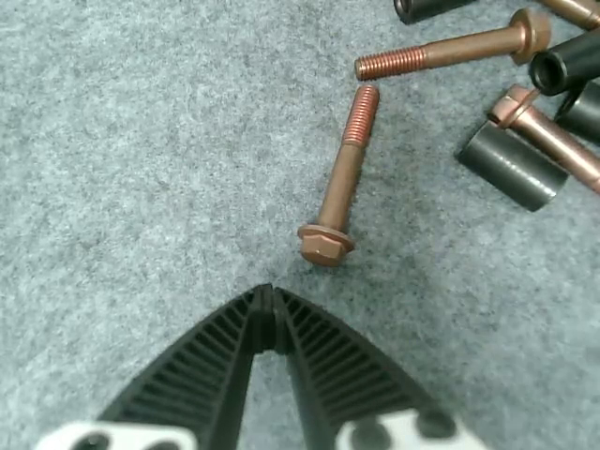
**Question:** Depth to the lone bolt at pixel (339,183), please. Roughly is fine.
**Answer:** I'd estimate 16 cm.

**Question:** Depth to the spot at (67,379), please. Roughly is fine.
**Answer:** I'd estimate 15 cm.

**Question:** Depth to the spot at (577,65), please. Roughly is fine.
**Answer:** I'd estimate 16 cm.

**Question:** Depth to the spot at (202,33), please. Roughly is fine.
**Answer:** I'd estimate 19 cm.

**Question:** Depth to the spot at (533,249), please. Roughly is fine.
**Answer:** I'd estimate 16 cm.

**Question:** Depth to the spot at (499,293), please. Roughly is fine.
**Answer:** I'd estimate 15 cm.

